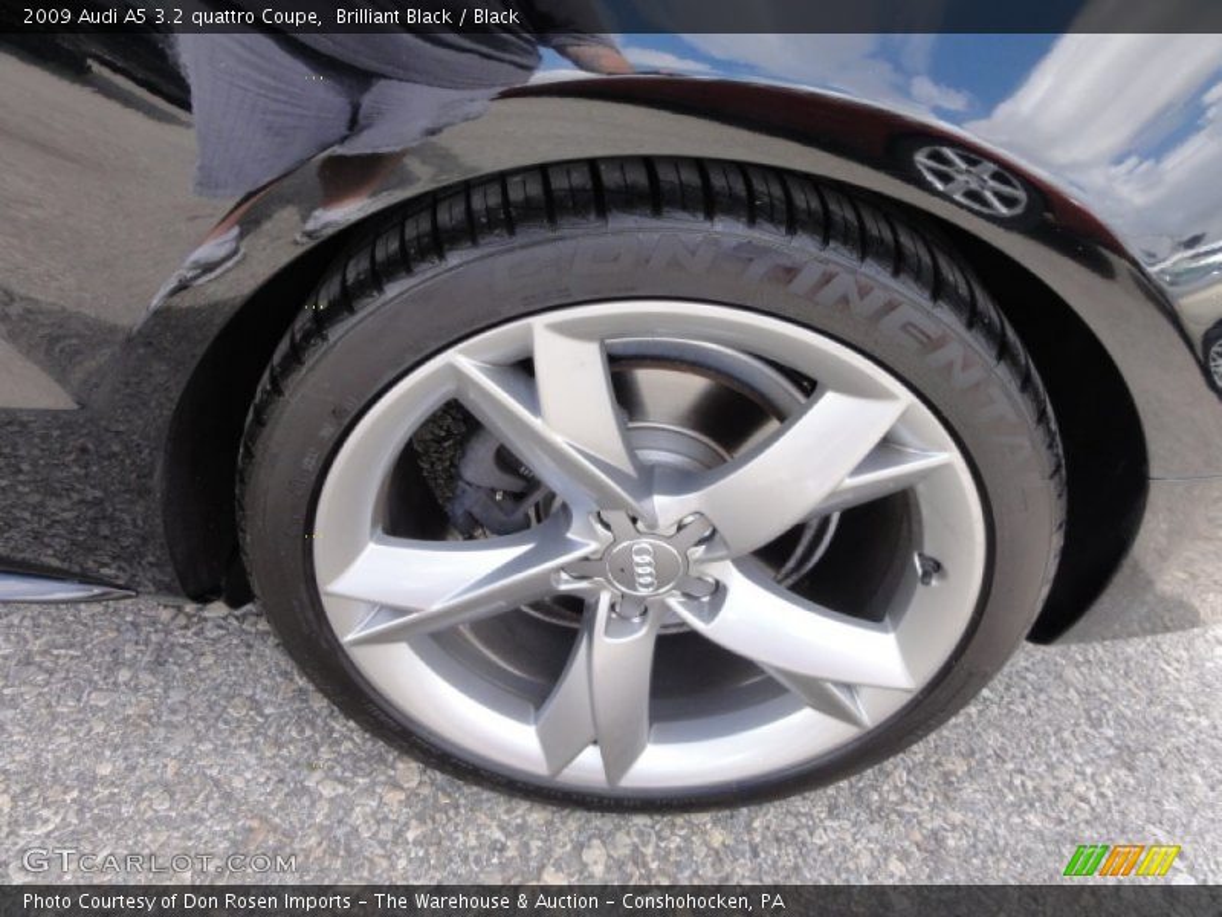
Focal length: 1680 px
[INFO] the car wheel @ (649, 483) camera range: 1.31 m
[INFO] far object the black tire @ (619, 257) vs the spot at pixel (790, 610): The spot at pixel (790, 610)
[INFO] measured distance the spot at pixel (196, 549) to the alloy wheel @ (653, 547): 0.39 m
